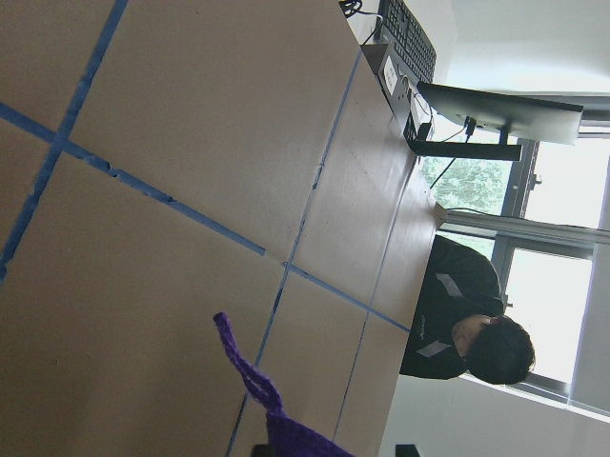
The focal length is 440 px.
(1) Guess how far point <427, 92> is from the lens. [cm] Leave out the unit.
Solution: 96
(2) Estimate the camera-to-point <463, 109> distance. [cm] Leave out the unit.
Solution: 101
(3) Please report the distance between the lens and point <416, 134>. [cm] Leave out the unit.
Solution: 133
